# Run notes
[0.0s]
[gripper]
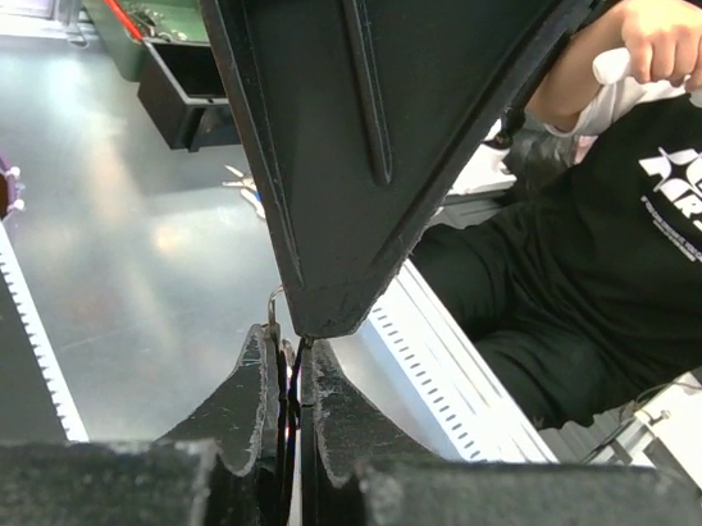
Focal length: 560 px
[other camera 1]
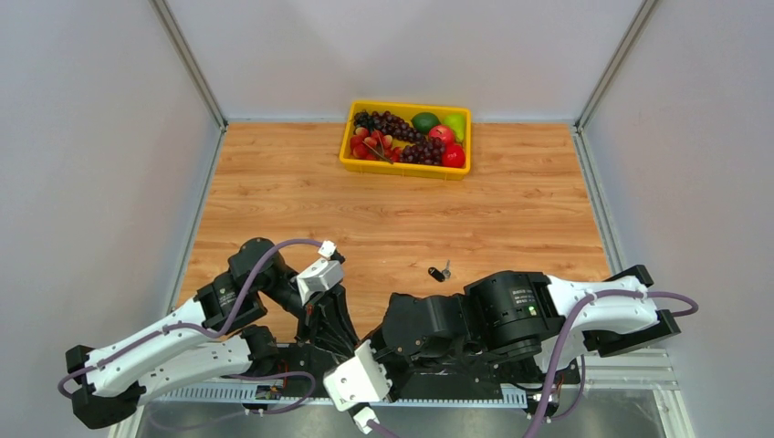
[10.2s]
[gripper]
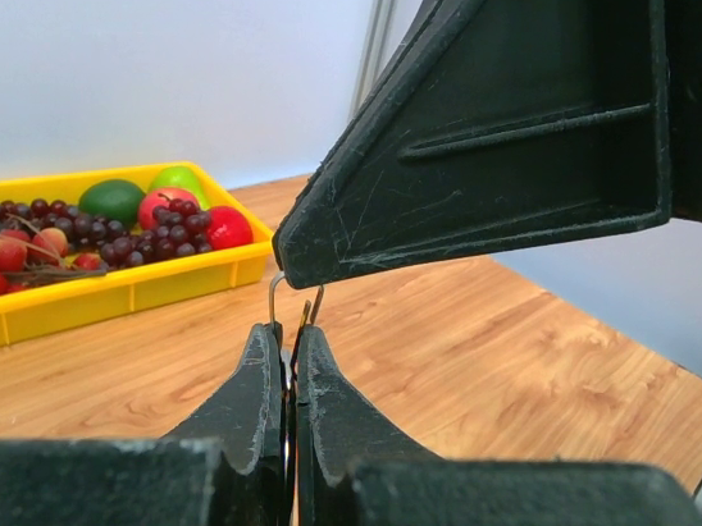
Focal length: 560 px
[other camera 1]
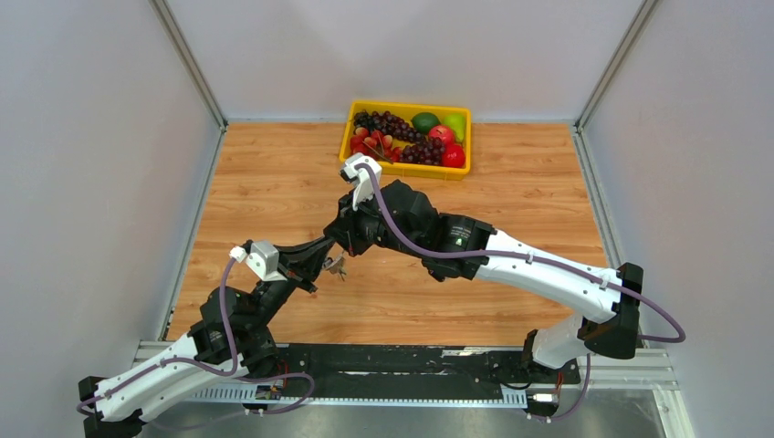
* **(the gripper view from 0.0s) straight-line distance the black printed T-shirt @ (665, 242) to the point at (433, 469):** 93.6 cm
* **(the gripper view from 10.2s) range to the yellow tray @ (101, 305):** 54.2 cm
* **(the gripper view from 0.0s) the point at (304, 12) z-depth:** 9.7 cm
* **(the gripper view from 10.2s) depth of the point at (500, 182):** 12.4 cm
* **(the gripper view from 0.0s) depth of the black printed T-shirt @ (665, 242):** 85.4 cm
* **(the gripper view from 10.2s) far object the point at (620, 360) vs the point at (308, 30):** the point at (308, 30)
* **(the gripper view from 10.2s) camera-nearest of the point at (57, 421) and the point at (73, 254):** the point at (57, 421)
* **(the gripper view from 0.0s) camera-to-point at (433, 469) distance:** 3.4 cm
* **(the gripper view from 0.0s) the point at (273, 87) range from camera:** 10.2 cm
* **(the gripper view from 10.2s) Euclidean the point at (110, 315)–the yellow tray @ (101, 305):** 2.1 cm
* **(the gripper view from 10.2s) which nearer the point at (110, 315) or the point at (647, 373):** the point at (110, 315)
